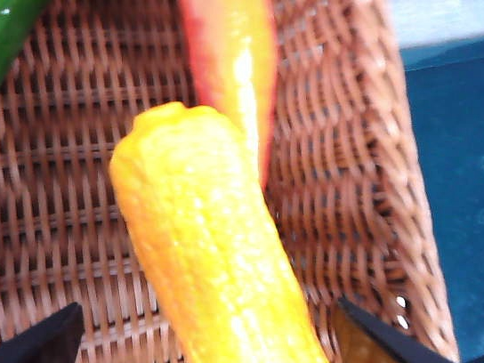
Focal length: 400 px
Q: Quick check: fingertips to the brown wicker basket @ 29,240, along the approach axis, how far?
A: Around 0.033 m forward.
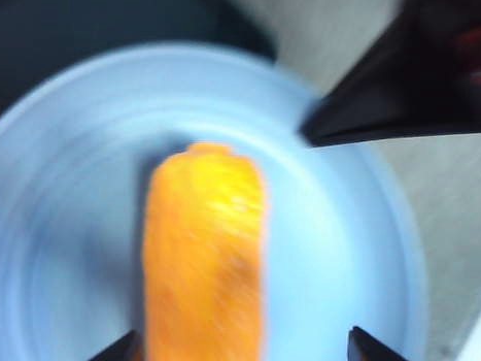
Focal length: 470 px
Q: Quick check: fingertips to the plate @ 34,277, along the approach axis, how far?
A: Around 0.077 m forward.
